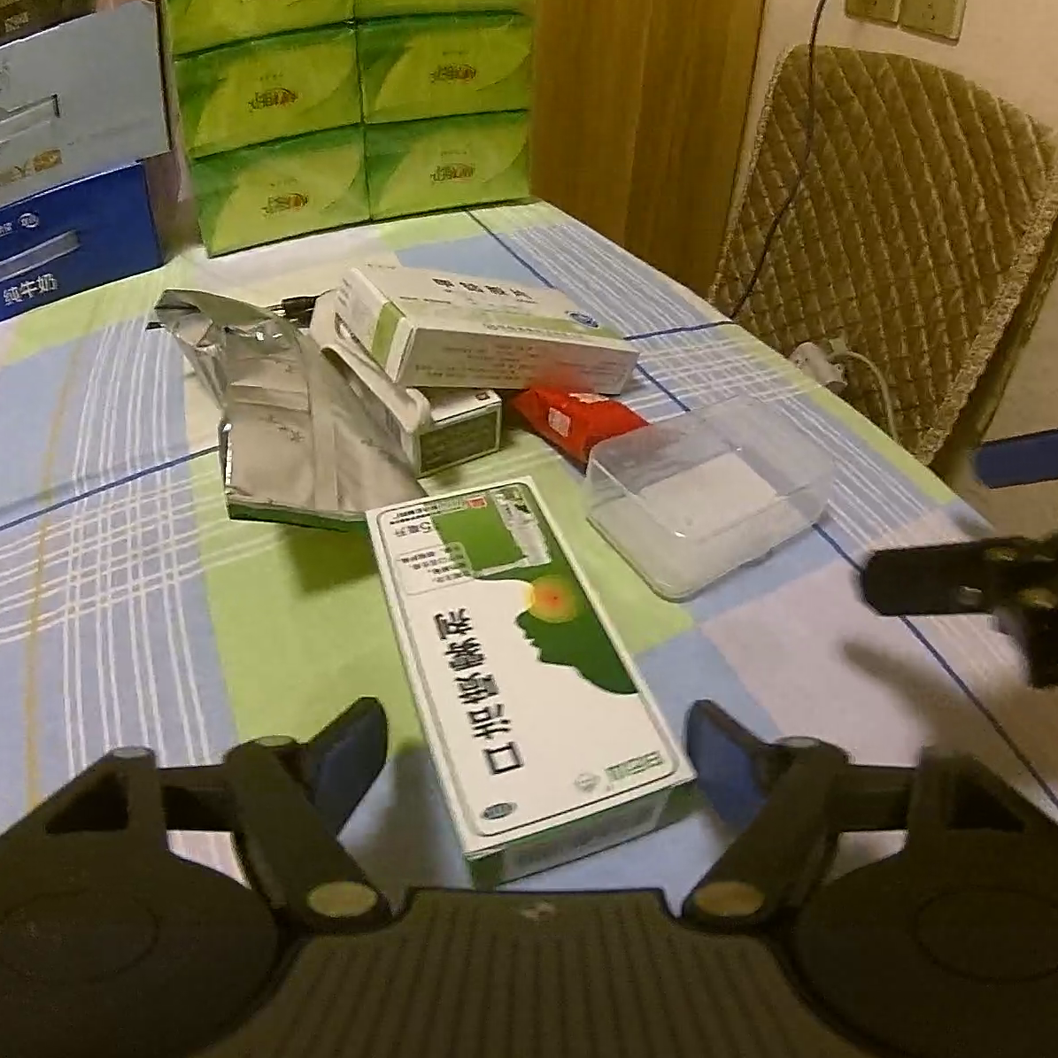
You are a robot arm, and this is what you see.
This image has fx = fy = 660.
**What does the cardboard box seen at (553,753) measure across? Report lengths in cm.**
5.3 cm

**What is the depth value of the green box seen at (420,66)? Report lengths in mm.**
378 mm

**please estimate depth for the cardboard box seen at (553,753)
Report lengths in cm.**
14.6 cm

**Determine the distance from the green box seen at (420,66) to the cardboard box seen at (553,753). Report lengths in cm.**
46.7 cm

